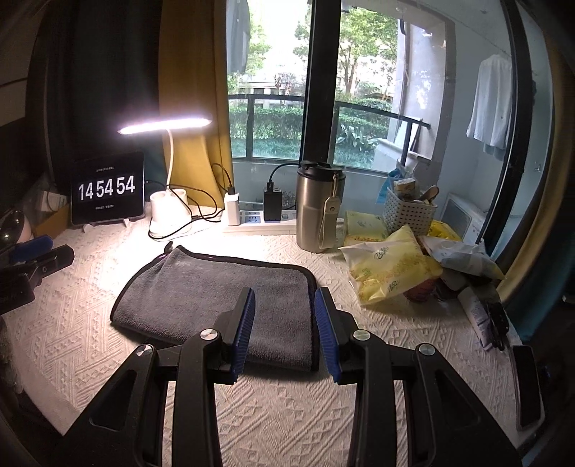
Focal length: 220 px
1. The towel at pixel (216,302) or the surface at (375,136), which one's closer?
the towel at pixel (216,302)
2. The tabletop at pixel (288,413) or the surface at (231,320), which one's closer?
the surface at (231,320)
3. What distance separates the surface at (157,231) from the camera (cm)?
~44.2 cm
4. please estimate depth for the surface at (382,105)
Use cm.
~187.7 cm
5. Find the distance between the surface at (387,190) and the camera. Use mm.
~473 mm
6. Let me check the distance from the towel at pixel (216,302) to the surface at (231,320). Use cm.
~23.0 cm
